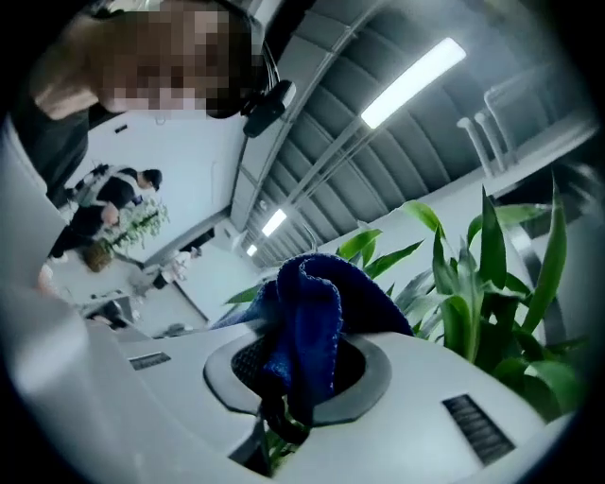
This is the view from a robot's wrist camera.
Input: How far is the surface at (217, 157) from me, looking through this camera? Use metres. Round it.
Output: ~2.4 metres.
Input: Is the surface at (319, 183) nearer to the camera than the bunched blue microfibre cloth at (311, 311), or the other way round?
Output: The bunched blue microfibre cloth at (311, 311).
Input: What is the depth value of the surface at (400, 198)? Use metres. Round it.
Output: ~1.6 metres.
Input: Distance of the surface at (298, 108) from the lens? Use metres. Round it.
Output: ~1.4 metres.
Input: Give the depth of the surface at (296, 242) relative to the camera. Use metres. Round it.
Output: ~3.7 metres.
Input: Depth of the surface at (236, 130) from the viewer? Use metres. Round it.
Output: ~2.2 metres.
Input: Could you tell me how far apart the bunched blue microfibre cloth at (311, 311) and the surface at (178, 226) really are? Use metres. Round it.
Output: ~4.4 metres.
